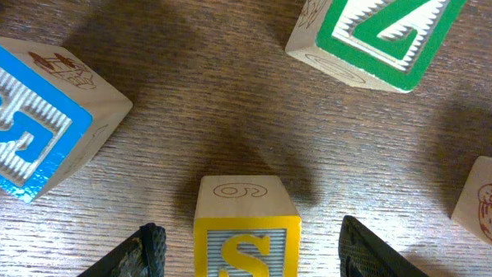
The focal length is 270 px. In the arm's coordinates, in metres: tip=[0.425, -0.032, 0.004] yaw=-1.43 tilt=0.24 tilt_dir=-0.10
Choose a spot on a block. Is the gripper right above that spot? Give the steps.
Block: at (246, 215)
Going straight down, the gripper lands at: (240, 236)
Gap right in the picture ≈ 0.001 m
Gap up in the picture ≈ 0.019 m
Picture right, in the arm's axes = (cos(yaw), sin(yaw)) = (cos(-1.43), sin(-1.43)) = (0.140, -0.990)
Picture up, in the arm's axes = (-sin(yaw), cos(yaw)) = (0.990, 0.140)
Move = gap right × picture right + gap up × picture up = 0.001 × (0.140, -0.990) + 0.019 × (0.990, 0.140) = (0.019, 0.002) m
Goal = tip + move = (0.425, -0.032) + (0.019, 0.002) = (0.444, -0.030) m
Length of the move = √(0.019² + 0.002²) = 0.019 m
Lined up (within 0.02 m)? 0.019 < 0.02, so yes
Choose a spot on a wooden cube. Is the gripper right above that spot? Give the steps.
Wooden cube: at (479, 214)
Going straight down, the gripper lands at: (240, 236)
Gap right in the picture ≈ 0.092 m
Gap up in the picture ≈ 0.005 m
Picture right, in the arm's axes = (cos(yaw), sin(yaw)) = (cos(-1.43), sin(-1.43)) = (0.140, -0.990)
Picture up, in the arm's axes = (-sin(yaw), cos(yaw)) = (0.990, 0.140)
Move = gap right × picture right + gap up × picture up = 0.092 × (0.140, -0.990) + 0.005 × (0.990, 0.140) = (0.018, -0.090) m
Goal = tip + move = (0.425, -0.032) + (0.018, -0.090) = (0.443, -0.122) m
Length of the move = √(0.018² + (-0.090)²) = 0.092 m
Lined up (within 0.02 m)? 0.092 ≥ 0.02, so no
